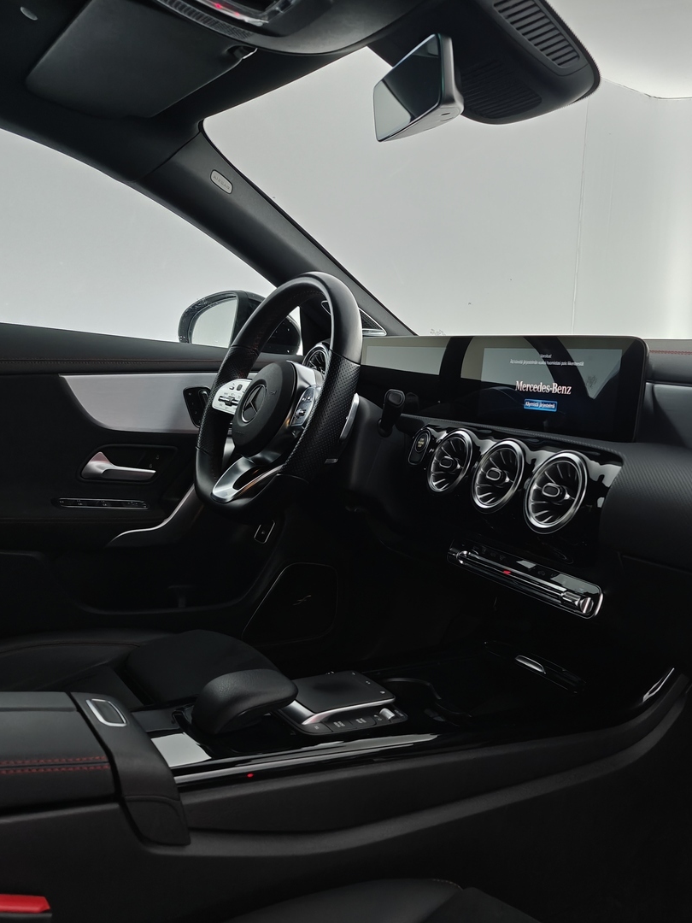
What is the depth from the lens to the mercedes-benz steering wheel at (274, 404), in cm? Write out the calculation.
Edges: (325, 272), (234, 516)
Real size across the view ≈ 35.4 cm
Size in the image = sqrt((325 - 234)^2 + (516 - 272)^2) = 260 px
Focal length ≈ 820 px
Depth = focal length * real size / size in the image = 820 * 35.4 / 260 = 111.6 cm
